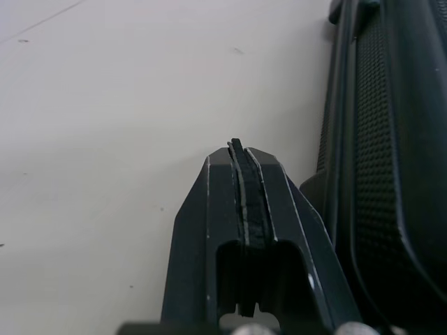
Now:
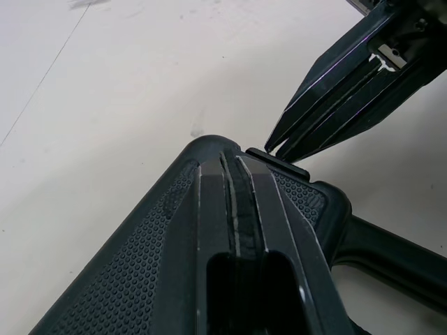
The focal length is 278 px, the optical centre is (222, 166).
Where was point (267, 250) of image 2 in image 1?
on the gripper
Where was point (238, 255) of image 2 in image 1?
on the gripper
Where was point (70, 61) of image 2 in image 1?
out of view
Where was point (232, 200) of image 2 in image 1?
on the gripper
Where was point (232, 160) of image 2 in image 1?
on the gripper
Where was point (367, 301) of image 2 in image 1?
out of view
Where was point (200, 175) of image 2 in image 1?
on the gripper
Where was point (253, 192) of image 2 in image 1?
on the gripper
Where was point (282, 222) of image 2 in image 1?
on the gripper
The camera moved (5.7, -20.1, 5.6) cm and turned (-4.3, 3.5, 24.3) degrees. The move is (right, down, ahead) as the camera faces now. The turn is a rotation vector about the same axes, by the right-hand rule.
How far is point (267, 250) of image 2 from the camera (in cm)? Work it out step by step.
Match in image 1: it moves with the camera, so can't triangulate
Depth ≈ 5.7 cm
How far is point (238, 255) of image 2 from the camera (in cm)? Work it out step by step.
Match in image 1: it moves with the camera, so can't triangulate
Depth ≈ 5.6 cm
